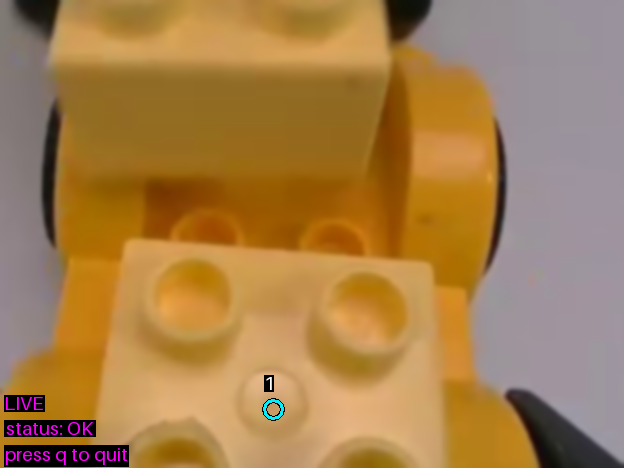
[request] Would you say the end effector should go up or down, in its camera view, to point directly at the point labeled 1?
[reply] up
